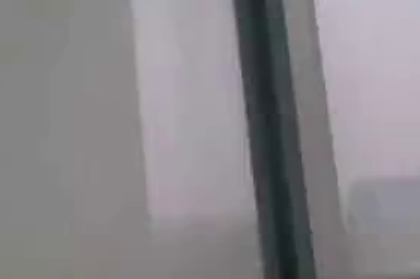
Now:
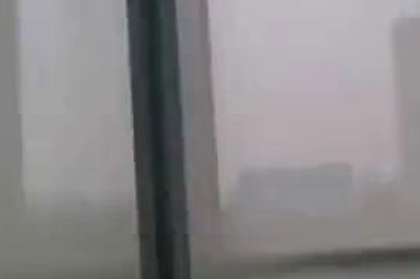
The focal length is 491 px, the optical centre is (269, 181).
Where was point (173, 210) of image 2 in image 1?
[296, 233]
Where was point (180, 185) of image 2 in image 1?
[302, 206]
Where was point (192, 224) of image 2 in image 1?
[317, 246]
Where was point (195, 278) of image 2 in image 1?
out of view
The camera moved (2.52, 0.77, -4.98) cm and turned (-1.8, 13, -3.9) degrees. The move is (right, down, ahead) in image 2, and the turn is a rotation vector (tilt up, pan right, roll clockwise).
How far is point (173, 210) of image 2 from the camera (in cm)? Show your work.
Same point in image 1: (296, 233)
Lens distortion: small
Without the rotation = (296, 233) rotated by (1.8, -13, 3.9) degrees = (181, 216)
Parallax in x = 181 - 173 = 8 px, too small to triangulate
Depth by eye ≈ 96.3 cm
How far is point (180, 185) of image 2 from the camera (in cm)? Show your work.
Same point in image 1: (302, 206)
Lens distortion: small
Without the rotation = (302, 206) rotated by (1.8, -13, 3.9) degrees = (189, 189)
Parallax in x = 189 - 180 = 9 px, too small to triangulate
Depth by eye ≈ 96.2 cm
